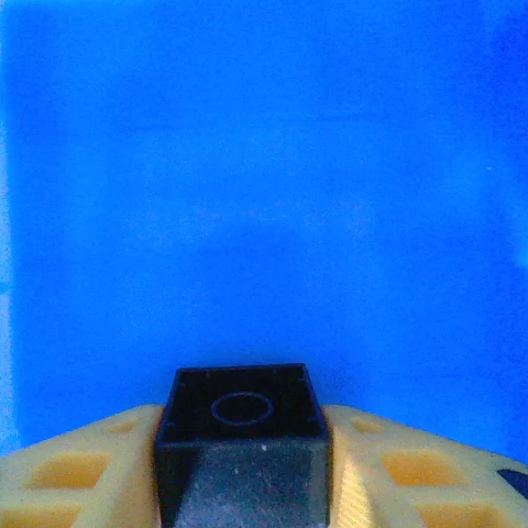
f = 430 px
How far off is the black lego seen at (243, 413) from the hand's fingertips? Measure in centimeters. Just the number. 0.4
